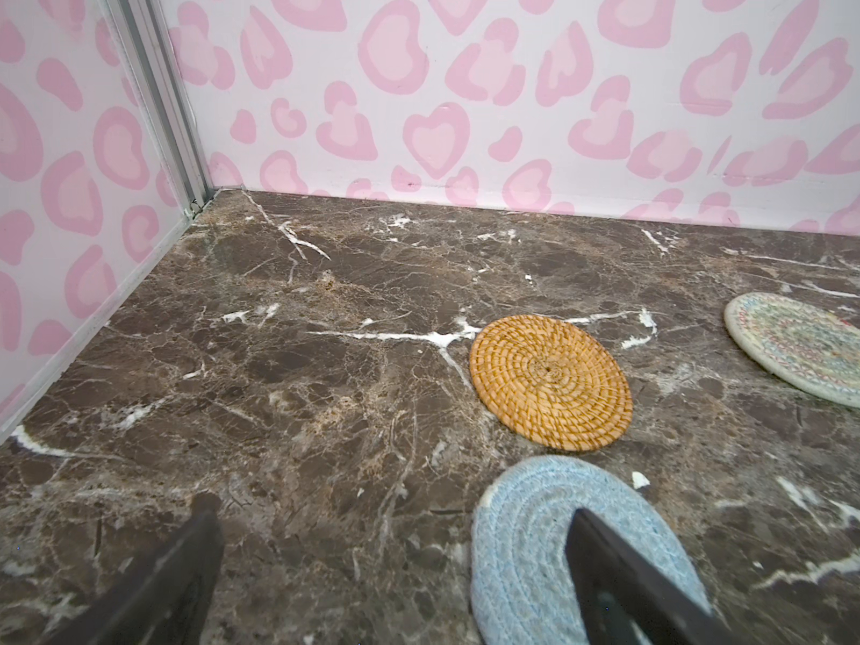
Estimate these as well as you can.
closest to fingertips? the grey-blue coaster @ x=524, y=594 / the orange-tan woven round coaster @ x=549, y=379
grey-blue coaster

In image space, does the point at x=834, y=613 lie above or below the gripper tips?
below

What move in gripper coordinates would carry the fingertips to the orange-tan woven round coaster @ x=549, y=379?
right 110 mm / down 54 mm / forward 139 mm

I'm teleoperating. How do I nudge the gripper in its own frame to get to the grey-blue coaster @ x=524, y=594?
right 62 mm / down 88 mm / forward 32 mm

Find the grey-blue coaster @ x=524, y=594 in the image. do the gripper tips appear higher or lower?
higher

